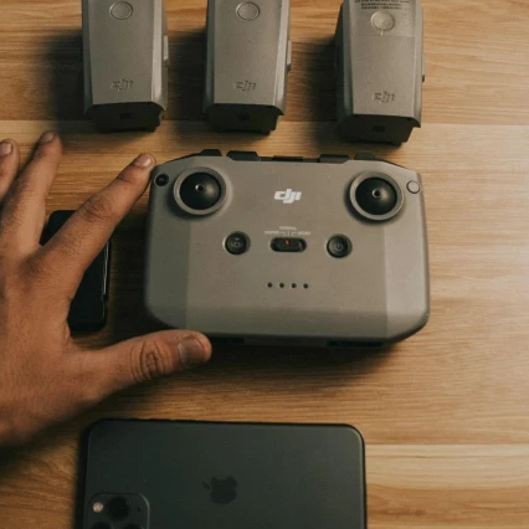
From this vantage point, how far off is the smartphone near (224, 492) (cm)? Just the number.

61.9

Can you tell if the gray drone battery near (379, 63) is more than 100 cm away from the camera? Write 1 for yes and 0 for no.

0

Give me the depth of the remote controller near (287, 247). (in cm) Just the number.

63.4

